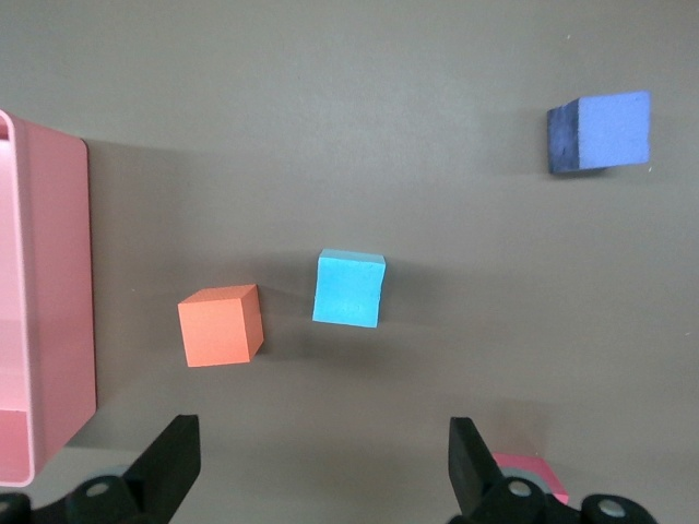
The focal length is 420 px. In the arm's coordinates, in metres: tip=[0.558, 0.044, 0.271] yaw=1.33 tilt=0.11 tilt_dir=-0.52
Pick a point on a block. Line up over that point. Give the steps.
Block: pixel (351, 277)
Spot straight below the gripper: (348, 288)
Gap right in the picture ≈ 0.001 m
Gap up in the picture ≈ 0.011 m
Picture right, in the arm's axes = (cos(yaw), sin(yaw)) = (cos(1.33), sin(1.33)) = (0.238, 0.971)
Picture up, in the arm's axes = (-sin(yaw), cos(yaw)) = (-0.971, 0.238)
Move = gap right · picture right + gap up · picture up = 0.001 · (0.238, 0.971) + 0.011 · (-0.971, 0.238) = (-0.010, 0.004) m
Goal = tip + move = (0.558, 0.044) + (-0.010, 0.004) = (0.548, 0.048) m
Distance to move = √((-0.010)² + 0.004²) = 0.011 m
Lined up before moving (within 0.02 m)? 0.011 < 0.02, so yes
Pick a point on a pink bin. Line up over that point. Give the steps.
Pink bin: pixel (47, 338)
Spot straight below the gripper: (348, 288)
Gap right in the picture ≈ -0.269 m
Gap up in the picture ≈ -0.038 m
Picture right, in the arm's axes = (cos(yaw), sin(yaw)) = (cos(1.33), sin(1.33)) = (0.238, 0.971)
Picture up, in the arm's axes = (-sin(yaw), cos(yaw)) = (-0.971, 0.238)
Move = gap right · picture right + gap up · picture up = -0.269 · (0.238, 0.971) + (-0.038) · (-0.971, 0.238) = (-0.027, -0.270) m
Goal = tip + move = (0.558, 0.044) + (-0.027, -0.270) = (0.531, -0.226) m
Distance to move = √((-0.027)² + (-0.270)²) = 0.271 m
Lined up before moving (within 0.02 m)? 0.271 ≥ 0.02, so no
